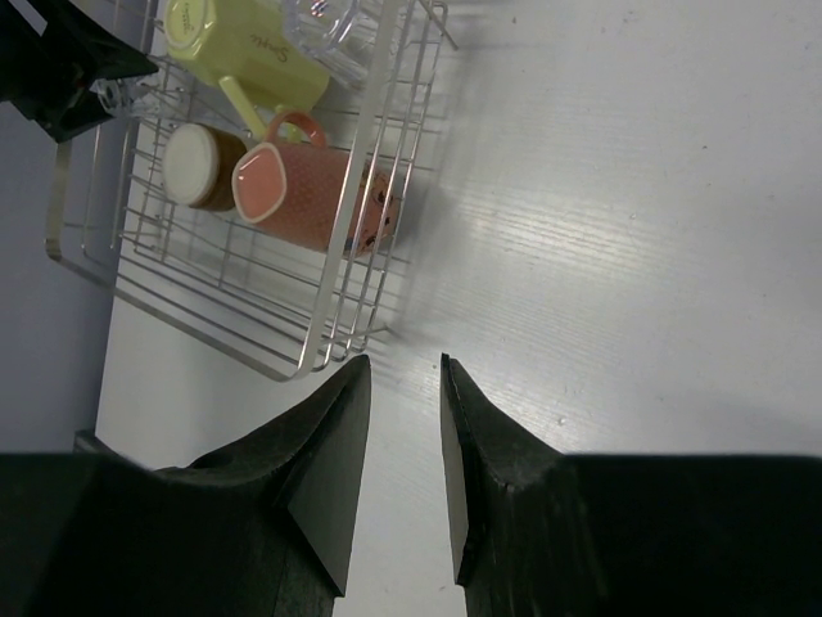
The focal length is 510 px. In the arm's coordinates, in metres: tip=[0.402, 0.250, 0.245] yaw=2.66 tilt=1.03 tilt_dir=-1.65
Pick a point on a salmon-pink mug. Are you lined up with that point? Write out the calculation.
Salmon-pink mug: at (287, 185)
Going straight down, the gripper lands at: (599, 342)
Offset right in the image ≈ -0.159 m
Offset up in the image ≈ 0.100 m
Image right, in the arm's axes = (cos(yaw), sin(yaw)) = (cos(2.66), sin(2.66)) = (-0.886, 0.463)
Image up, in the arm's axes = (-sin(yaw), cos(yaw)) = (-0.463, -0.886)
Move = offset right * image right + offset up * image up = -0.159 * (-0.886, 0.463) + 0.100 * (-0.463, -0.886) = (0.095, -0.162) m
Goal = tip + move = (0.402, 0.250) + (0.095, -0.162) = (0.497, 0.088) m
Length of the move = sqrt(0.095^2 + (-0.162)^2) = 0.188 m
Lined up (within 0.02 m)? 0.188 >= 0.02, so no
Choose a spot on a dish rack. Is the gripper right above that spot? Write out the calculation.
Dish rack: at (289, 309)
Going straight down, the gripper lands at: (599, 342)
Offset right in the image ≈ -0.293 m
Offset up in the image ≈ 0.027 m
Image right, in the arm's axes = (cos(yaw), sin(yaw)) = (cos(2.66), sin(2.66)) = (-0.886, 0.463)
Image up, in the arm's axes = (-sin(yaw), cos(yaw)) = (-0.463, -0.886)
Move = offset right * image right + offset up * image up = -0.293 * (-0.886, 0.463) + 0.027 * (-0.463, -0.886) = (0.247, -0.160) m
Goal = tip + move = (0.402, 0.250) + (0.247, -0.160) = (0.649, 0.090) m
Length of the move = sqrt(0.247^2 + (-0.160)^2) = 0.294 m
Lined up (within 0.02 m)? 0.294 >= 0.02, so no
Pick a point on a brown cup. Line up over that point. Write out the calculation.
Brown cup: at (201, 154)
Going straight down, the gripper lands at: (599, 342)
Offset right in the image ≈ -0.269 m
Offset up in the image ≈ 0.143 m
Image right, in the arm's axes = (cos(yaw), sin(yaw)) = (cos(2.66), sin(2.66)) = (-0.886, 0.463)
Image up, in the arm's axes = (-sin(yaw), cos(yaw)) = (-0.463, -0.886)
Move = offset right * image right + offset up * image up = -0.269 * (-0.886, 0.463) + 0.143 * (-0.463, -0.886) = (0.172, -0.251) m
Goal = tip + move = (0.402, 0.250) + (0.172, -0.251) = (0.574, -0.001) m
Length of the move = sqrt(0.172^2 + (-0.251)^2) = 0.304 m
Lined up before moving (within 0.02 m)? 0.304 >= 0.02, so no
